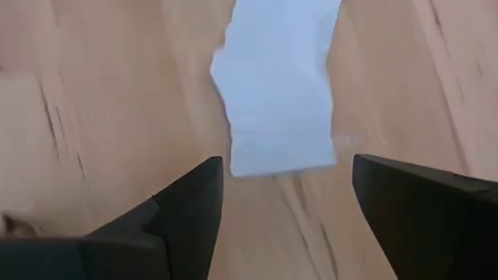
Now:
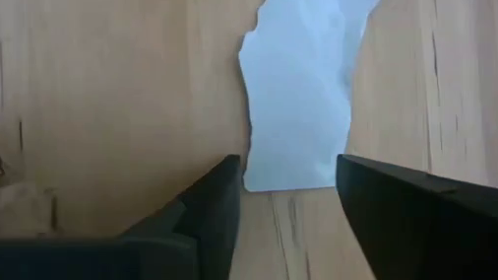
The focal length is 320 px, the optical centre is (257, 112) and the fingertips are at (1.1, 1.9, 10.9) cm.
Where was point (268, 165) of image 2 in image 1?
[253, 154]
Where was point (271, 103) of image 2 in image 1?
[249, 102]
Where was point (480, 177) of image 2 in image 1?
out of view
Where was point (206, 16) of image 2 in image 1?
[183, 46]
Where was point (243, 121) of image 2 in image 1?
[222, 121]
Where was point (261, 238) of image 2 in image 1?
[270, 213]
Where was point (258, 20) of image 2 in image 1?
[226, 37]
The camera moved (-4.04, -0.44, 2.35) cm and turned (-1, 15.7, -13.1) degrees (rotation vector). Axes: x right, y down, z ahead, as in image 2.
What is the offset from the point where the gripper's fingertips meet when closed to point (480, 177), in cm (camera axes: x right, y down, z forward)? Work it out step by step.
Same point in image 1: out of view, so can't triangulate
Depth by eye ≈ 19.3 cm
Right of the camera ≈ 13.7 cm
Down from the camera ≈ 4.0 cm
Offset = (right, down, depth) − fingertips = (13.7, 4.0, 19.3) − (1.1, 1.9, 10.9) = (12.6, 2.1, 8.4) cm
Would the fingertips close on that exact spot? no
